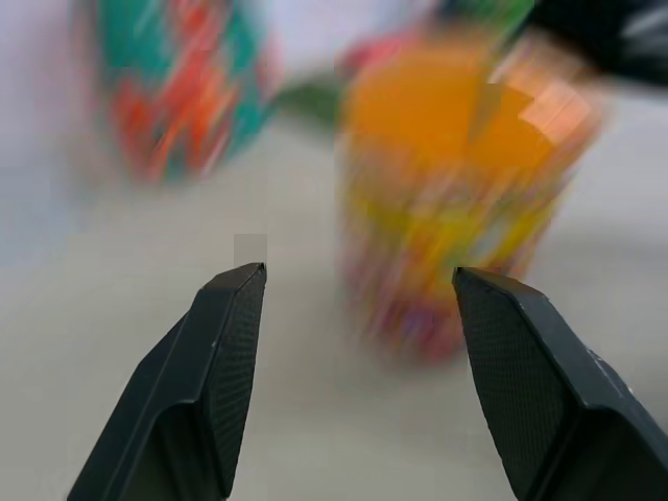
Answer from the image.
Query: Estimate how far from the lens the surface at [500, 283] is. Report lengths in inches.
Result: 3.3 inches.
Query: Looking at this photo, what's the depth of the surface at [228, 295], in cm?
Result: 7.5 centimeters.
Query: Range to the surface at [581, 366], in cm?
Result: 6.2 centimeters.
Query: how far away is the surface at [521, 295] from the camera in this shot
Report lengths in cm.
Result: 7.6 centimeters.
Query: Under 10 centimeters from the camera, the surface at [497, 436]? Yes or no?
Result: Yes.
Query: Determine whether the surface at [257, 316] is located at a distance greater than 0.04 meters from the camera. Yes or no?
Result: Yes.
